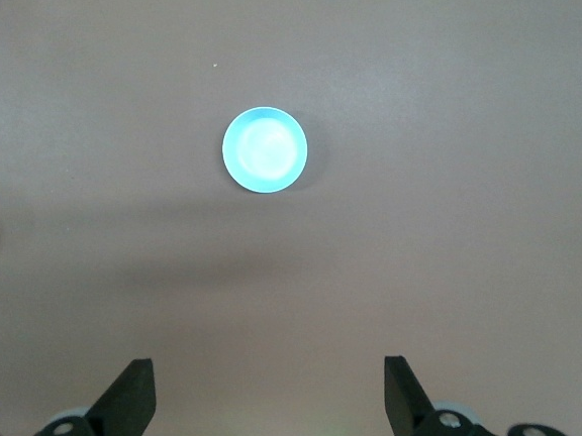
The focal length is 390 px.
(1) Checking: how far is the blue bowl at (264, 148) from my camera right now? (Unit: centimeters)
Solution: 58.2 centimeters.
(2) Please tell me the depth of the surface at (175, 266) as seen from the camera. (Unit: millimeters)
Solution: 625 millimeters.
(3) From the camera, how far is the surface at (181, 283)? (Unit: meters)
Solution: 0.630 meters.
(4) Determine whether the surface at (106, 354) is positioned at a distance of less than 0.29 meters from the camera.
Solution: Nope.
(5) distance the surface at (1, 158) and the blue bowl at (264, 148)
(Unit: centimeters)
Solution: 40.2 centimeters.
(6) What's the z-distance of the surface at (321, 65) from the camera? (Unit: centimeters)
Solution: 56.4 centimeters.
